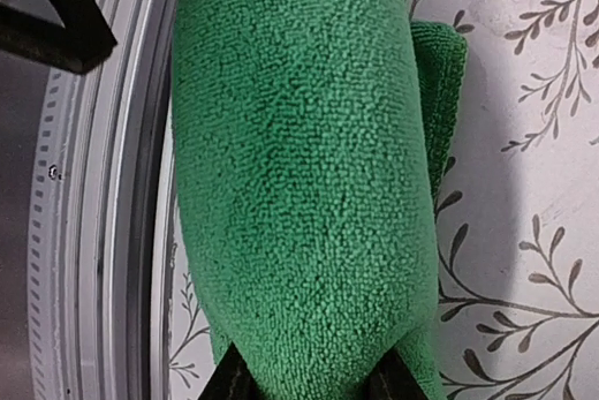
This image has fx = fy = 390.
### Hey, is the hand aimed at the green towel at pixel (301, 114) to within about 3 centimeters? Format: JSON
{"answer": false}

